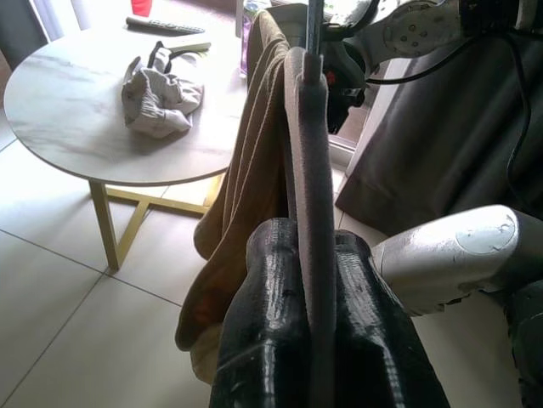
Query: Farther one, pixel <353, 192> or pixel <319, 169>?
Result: pixel <353, 192>
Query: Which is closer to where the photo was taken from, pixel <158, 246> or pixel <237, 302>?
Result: pixel <237, 302>
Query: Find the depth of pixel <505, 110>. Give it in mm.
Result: approximately 735 mm
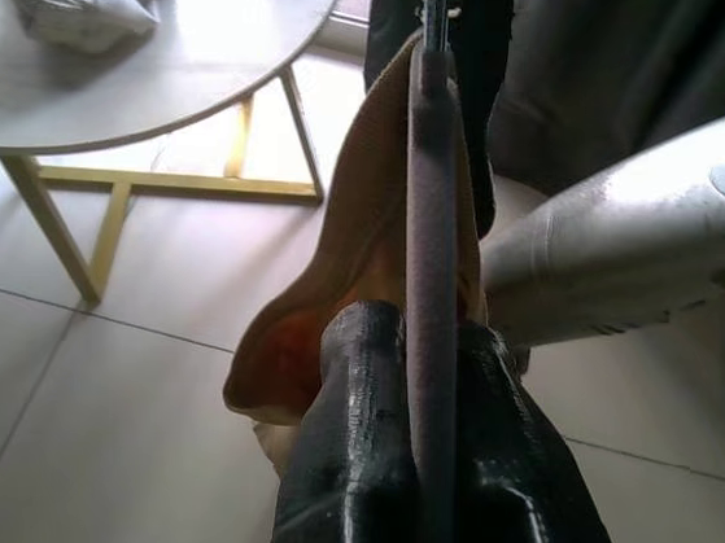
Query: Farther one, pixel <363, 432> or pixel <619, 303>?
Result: pixel <619, 303>
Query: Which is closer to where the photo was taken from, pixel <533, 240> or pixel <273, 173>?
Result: pixel <533, 240>
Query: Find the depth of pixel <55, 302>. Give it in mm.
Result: approximately 811 mm
